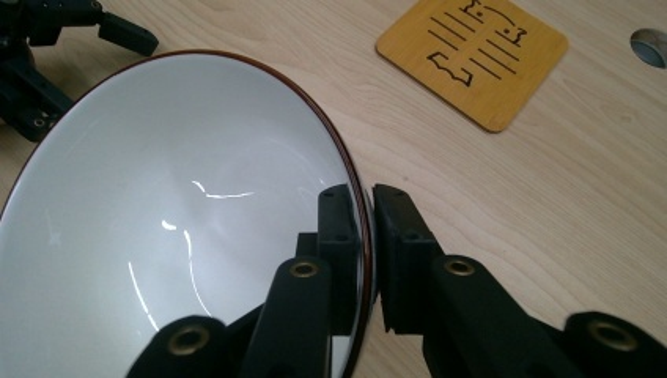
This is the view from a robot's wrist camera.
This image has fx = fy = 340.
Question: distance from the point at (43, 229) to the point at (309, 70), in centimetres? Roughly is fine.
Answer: 23 centimetres

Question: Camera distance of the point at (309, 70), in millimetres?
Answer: 307 millimetres

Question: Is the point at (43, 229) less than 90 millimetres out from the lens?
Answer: No

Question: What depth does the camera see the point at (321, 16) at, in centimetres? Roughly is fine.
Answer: 33 centimetres

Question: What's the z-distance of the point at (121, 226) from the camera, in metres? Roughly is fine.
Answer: 0.17 metres

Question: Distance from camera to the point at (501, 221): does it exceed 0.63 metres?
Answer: No

